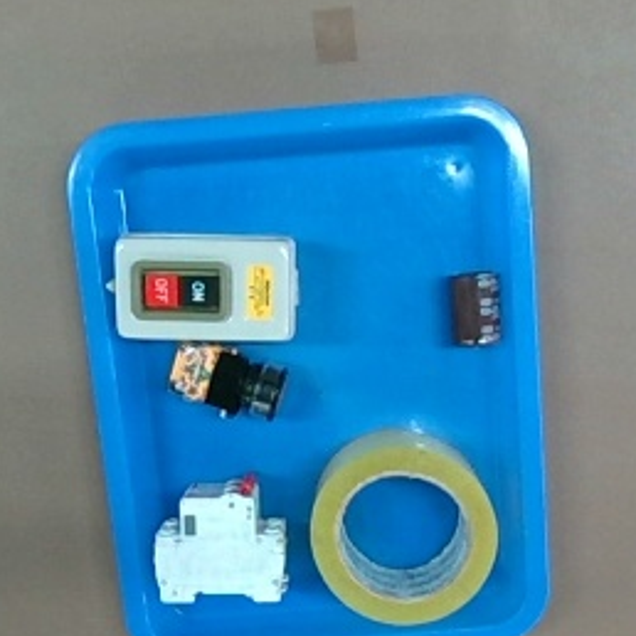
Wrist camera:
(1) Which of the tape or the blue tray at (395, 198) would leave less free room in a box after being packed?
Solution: The blue tray
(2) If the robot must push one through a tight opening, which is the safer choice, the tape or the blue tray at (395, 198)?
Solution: The tape
